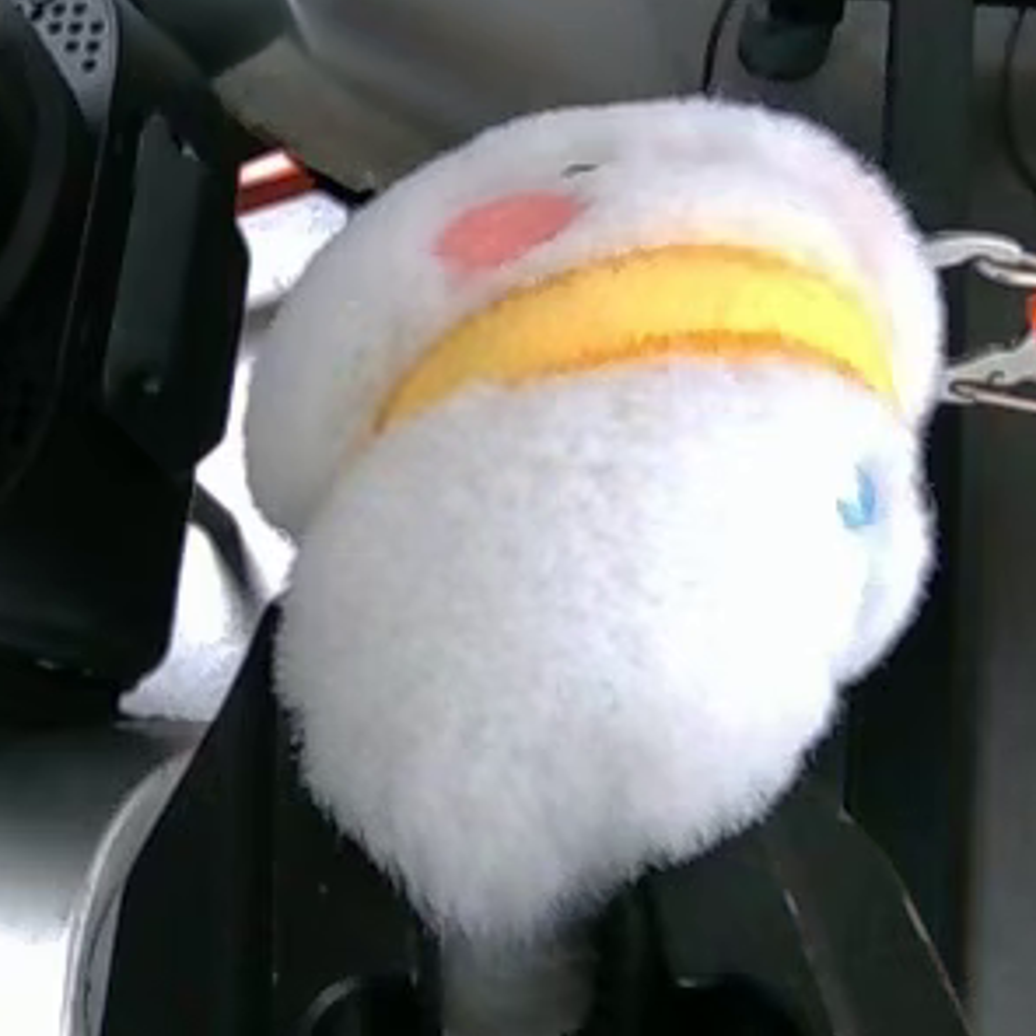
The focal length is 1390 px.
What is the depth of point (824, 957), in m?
0.060
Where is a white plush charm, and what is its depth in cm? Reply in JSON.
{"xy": [600, 383], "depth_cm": 6.3}
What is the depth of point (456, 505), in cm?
6.2
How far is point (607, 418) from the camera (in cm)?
6.2
